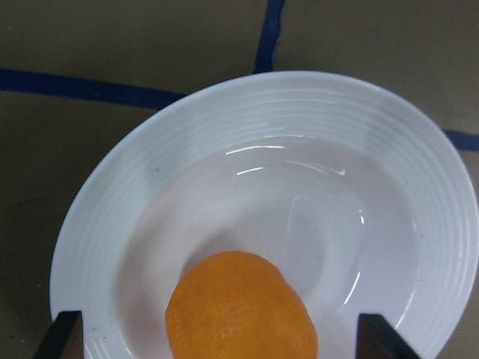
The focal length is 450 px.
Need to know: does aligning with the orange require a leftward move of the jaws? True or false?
False.
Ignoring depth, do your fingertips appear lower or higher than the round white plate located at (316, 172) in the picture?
Lower.
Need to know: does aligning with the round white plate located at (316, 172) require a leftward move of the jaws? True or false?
False.
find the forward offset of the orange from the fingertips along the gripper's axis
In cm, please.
2.8 cm.
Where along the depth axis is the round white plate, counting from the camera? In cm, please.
21.5 cm.
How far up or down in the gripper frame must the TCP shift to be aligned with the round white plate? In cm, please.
Up by 4.9 cm.
